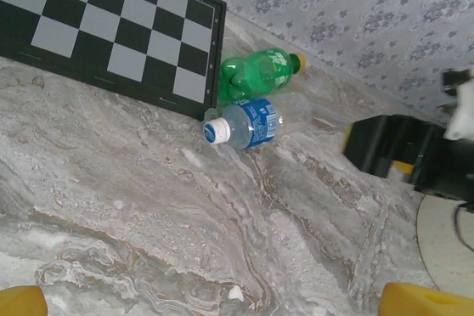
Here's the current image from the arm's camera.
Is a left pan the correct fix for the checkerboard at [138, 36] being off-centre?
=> Yes.
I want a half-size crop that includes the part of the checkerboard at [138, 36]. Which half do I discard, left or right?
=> Right.
